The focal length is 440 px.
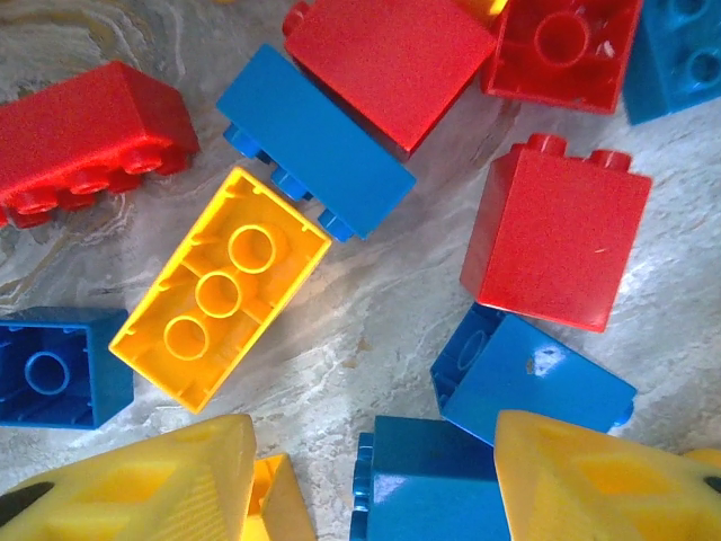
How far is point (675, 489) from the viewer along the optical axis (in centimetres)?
6.0

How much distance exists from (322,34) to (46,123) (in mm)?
70

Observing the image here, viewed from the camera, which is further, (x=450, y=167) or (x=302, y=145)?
(x=450, y=167)

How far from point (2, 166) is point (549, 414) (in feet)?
0.486

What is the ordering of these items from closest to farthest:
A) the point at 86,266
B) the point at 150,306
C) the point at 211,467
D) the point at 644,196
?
the point at 211,467 < the point at 644,196 < the point at 150,306 < the point at 86,266

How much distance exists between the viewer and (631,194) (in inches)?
3.98

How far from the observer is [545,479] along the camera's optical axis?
0.220 ft

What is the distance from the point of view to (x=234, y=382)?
147mm

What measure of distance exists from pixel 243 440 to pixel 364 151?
0.068m

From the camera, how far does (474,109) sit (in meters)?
0.130

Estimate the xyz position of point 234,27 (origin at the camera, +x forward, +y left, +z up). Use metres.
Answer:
(0.131, 0.039, 0.073)

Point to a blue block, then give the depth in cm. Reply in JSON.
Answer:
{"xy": [428, 485], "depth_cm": 11.4}

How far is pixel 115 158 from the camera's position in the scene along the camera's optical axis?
0.112 metres

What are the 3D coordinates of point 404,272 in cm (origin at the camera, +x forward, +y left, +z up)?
(13.8, -1.2, 0.0)

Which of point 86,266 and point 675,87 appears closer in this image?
point 675,87

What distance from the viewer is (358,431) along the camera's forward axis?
0.147 meters

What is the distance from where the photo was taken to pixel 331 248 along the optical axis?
0.455ft

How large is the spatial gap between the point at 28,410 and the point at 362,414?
0.331 feet
